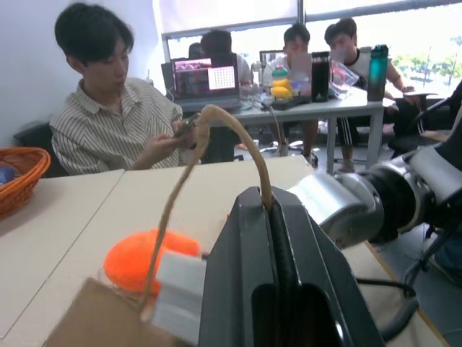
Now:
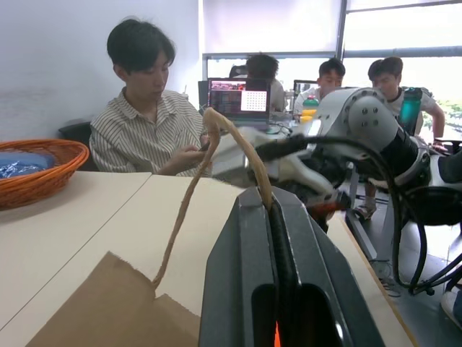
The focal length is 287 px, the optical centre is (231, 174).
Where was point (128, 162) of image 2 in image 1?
[99, 160]
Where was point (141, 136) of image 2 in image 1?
[108, 131]
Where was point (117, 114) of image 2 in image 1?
[78, 110]
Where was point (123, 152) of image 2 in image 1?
[92, 150]
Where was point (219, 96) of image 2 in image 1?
[185, 77]
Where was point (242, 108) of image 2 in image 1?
[211, 87]
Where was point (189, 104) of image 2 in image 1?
[155, 89]
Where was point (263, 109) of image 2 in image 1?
[232, 85]
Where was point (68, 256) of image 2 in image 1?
[45, 277]
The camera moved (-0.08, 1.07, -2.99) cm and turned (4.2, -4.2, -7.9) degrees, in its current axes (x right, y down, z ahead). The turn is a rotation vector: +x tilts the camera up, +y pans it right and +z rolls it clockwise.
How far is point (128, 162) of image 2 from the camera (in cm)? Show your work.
In image 1: (99, 160)
Lens distortion: small
Without the rotation = (99, 160) rotated by (-4.2, 4.2, 7.9) degrees = (126, 165)
Disparity in y = 165 - 162 = 3 px, too small to triangulate
Estimated depth ~ 92.5 cm
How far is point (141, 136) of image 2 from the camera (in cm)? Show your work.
In image 1: (108, 131)
Lens distortion: small
Without the rotation = (108, 131) rotated by (-4.2, 4.2, 7.9) degrees = (139, 139)
Disparity in y = 139 - 136 = 3 px, too small to triangulate
Estimated depth ~ 92.7 cm
